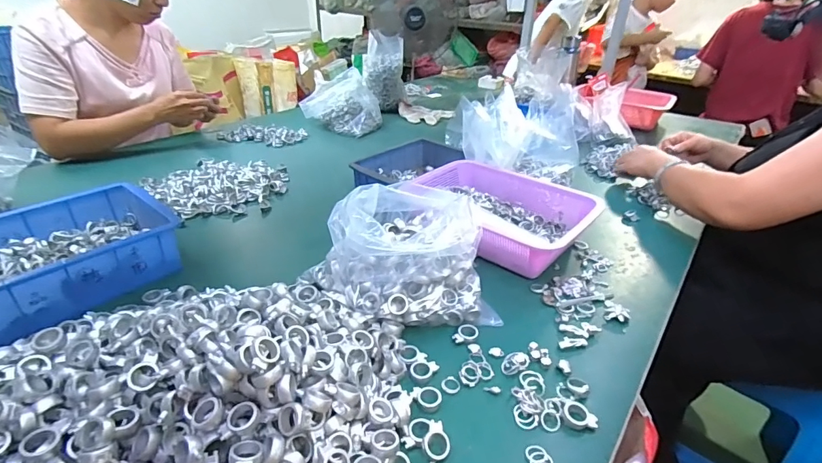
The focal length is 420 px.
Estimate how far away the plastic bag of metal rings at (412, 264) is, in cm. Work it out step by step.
Opposite edges: (334, 206), (502, 324)
Real span ≈ 28.1 cm
Span in pixels = √((502 − 334)² + (324 − 206)²) = 205 px
Depth = focal length × real span ÷ span in pixels = 420 × 28.1 ÷ 205 = 57.6 cm
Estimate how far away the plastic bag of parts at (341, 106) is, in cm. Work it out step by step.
Opposite edges: (322, 80), (359, 137)
Real span ≈ 19.9 cm
Span in pixels = √((359 − 322)² + (137 − 80)²) = 68 px
Depth = focal length × real span ÷ span in pixels = 420 × 19.9 ÷ 68 = 122.9 cm
